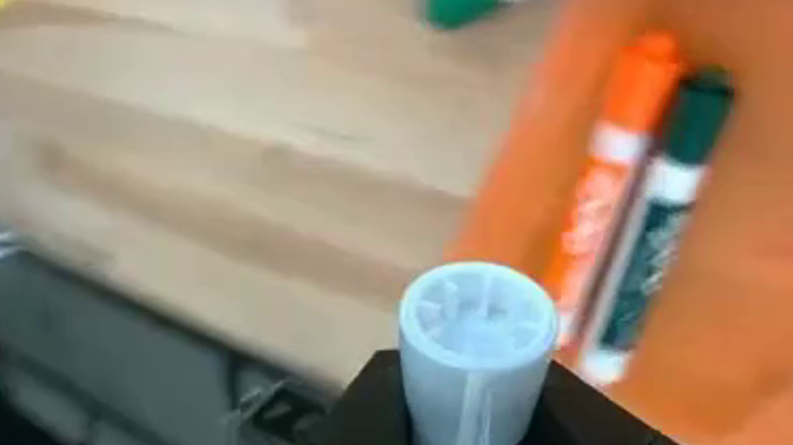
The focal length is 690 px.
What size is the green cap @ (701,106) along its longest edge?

Roughly 3 cm

